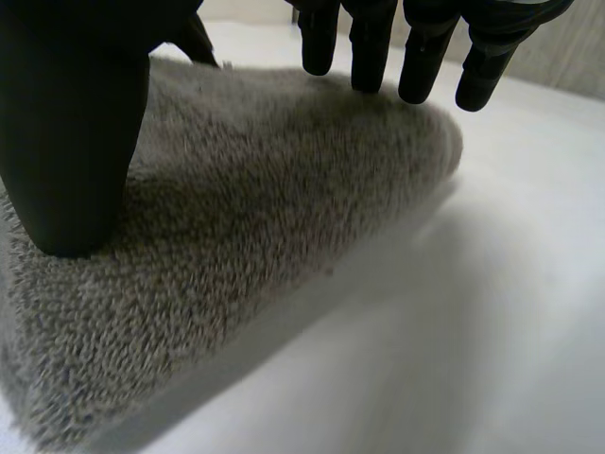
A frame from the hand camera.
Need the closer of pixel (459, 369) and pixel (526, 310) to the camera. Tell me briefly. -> Pixel (459, 369), I think.
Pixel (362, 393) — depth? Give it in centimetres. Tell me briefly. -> The depth is 11.9 cm.
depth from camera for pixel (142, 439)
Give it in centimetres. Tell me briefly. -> About 10.4 cm from the camera.
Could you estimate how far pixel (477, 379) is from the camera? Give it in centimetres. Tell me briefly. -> 12.6 cm, roughly.
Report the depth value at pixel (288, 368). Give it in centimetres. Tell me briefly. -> It's about 12.4 cm away.
